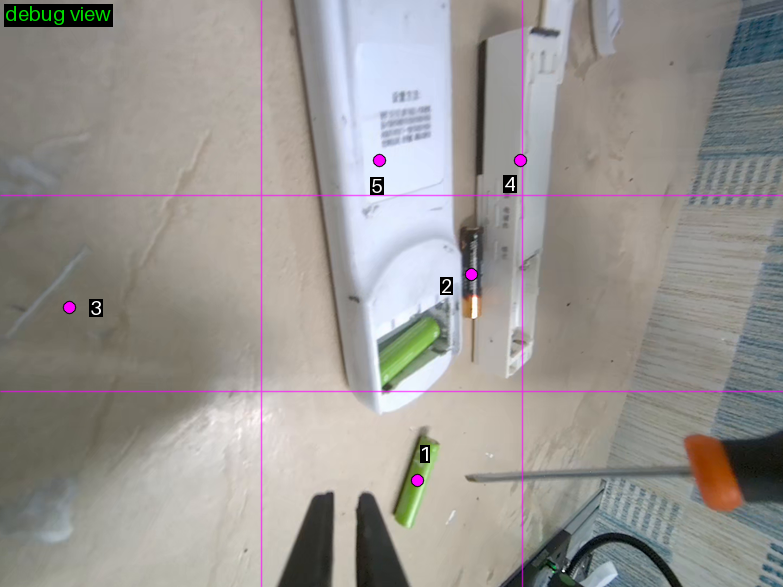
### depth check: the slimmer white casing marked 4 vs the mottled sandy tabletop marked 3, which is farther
slimmer white casing

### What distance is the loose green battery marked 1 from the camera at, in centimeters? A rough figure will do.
19

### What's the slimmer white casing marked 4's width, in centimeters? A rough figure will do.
3

